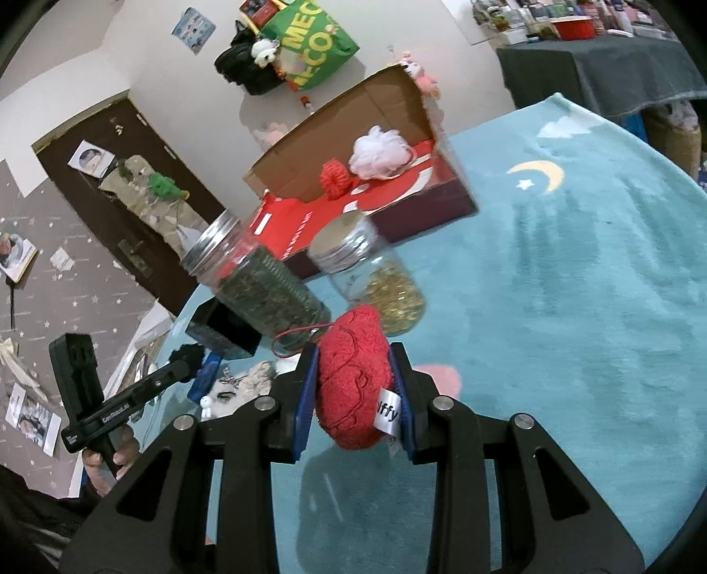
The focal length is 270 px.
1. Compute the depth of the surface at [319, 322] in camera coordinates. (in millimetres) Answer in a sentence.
The distance between the lens and the surface at [319, 322] is 226 millimetres.
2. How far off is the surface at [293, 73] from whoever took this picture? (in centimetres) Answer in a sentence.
Along the camera's viewing axis, the surface at [293, 73] is 87.2 centimetres out.
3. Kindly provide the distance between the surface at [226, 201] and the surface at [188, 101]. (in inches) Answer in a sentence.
As the crow flies, the surface at [226, 201] to the surface at [188, 101] is 29.6 inches.
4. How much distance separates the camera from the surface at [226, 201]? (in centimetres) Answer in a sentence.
The surface at [226, 201] has a depth from the camera of 167.5 centimetres.
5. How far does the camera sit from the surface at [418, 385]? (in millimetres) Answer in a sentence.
The camera sees the surface at [418, 385] at a depth of 88 millimetres.
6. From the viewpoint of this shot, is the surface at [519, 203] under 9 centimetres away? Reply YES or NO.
NO.
